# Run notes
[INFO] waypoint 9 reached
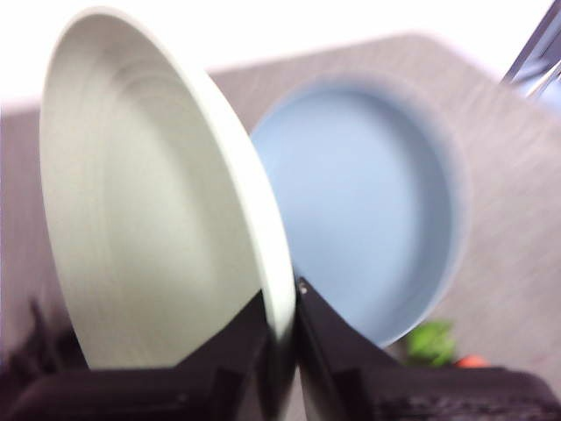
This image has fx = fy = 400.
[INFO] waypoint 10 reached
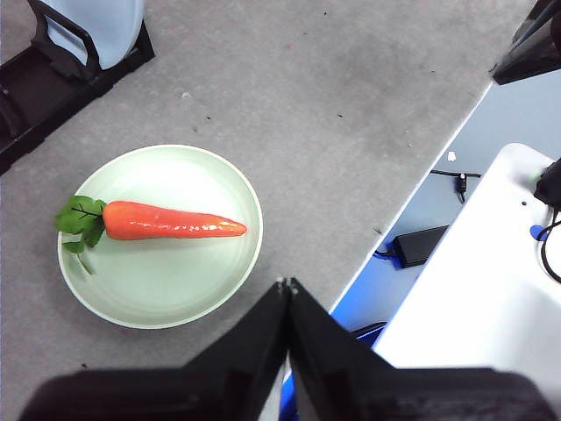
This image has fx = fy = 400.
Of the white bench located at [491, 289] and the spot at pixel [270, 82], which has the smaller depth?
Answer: the white bench located at [491, 289]
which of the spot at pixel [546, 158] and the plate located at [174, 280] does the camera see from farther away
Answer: the spot at pixel [546, 158]
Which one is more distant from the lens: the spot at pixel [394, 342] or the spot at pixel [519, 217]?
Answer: the spot at pixel [519, 217]
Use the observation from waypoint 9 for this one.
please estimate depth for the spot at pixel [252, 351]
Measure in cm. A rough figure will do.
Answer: 8cm
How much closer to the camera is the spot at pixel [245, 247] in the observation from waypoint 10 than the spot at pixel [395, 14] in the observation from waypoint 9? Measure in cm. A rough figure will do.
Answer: 37cm
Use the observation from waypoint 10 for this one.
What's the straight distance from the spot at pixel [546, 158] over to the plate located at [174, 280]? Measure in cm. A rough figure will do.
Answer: 46cm
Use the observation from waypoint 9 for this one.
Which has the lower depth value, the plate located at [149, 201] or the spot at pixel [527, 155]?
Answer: the plate located at [149, 201]
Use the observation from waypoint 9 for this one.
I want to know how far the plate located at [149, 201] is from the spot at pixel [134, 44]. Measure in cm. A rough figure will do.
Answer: 7cm
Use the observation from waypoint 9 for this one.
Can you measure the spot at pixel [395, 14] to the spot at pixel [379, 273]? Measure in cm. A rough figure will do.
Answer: 66cm
